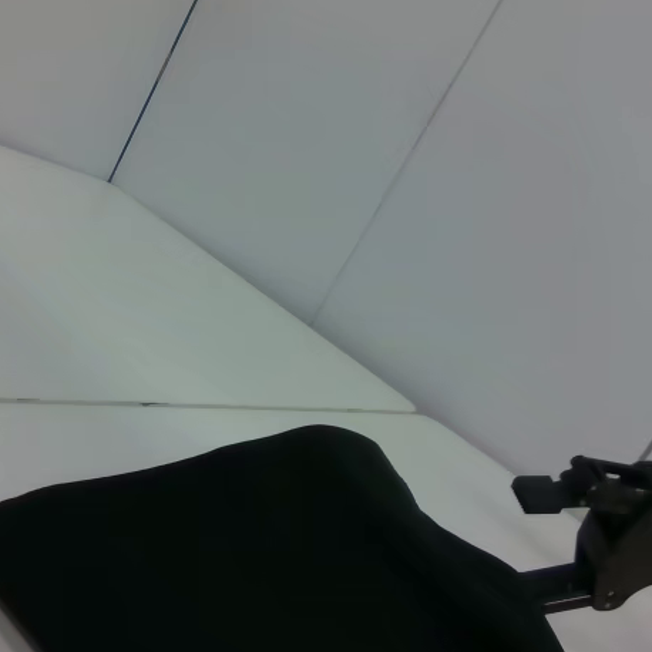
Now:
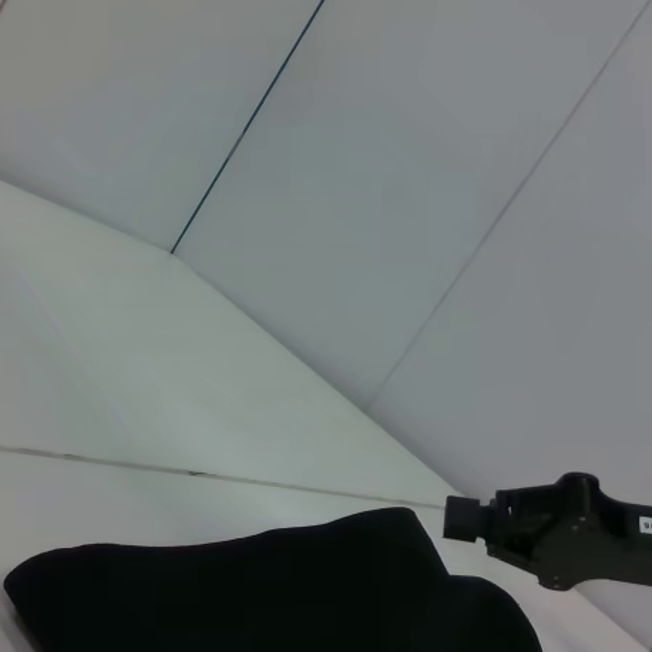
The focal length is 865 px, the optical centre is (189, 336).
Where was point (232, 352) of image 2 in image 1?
[177, 279]
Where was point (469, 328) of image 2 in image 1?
[404, 235]
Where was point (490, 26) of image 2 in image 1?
out of view
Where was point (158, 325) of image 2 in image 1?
[101, 258]
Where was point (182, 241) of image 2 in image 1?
[119, 168]
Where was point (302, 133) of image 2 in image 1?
[230, 49]
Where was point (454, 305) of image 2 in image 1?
[389, 214]
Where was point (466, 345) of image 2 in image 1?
[402, 252]
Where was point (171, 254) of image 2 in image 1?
[109, 183]
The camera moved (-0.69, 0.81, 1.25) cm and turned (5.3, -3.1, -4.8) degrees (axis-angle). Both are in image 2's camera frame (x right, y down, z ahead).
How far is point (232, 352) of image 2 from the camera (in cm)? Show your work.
Same point in image 1: (177, 279)
Lens distortion: small
Corrected for the turn = (177, 279) rotated by (-5.3, 3.1, 4.8) degrees = (225, 360)
Parallax in y = 360 - 352 = 8 px, too small to triangulate
Estimated depth ≈ 90.4 cm
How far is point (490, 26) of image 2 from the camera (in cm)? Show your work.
Same point in image 1: out of view, so can't triangulate
Estimated depth ≈ 96.9 cm
